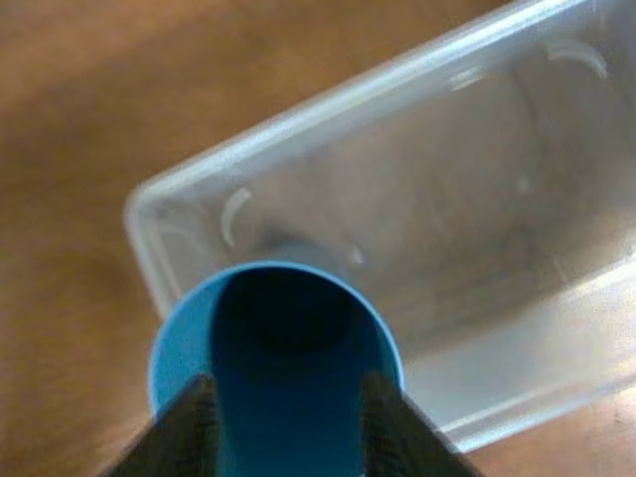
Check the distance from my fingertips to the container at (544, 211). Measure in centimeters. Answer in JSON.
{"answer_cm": 29.1}

